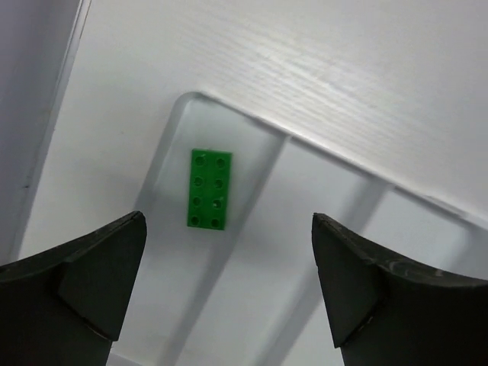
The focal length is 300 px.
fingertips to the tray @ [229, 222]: 10.4 centimeters
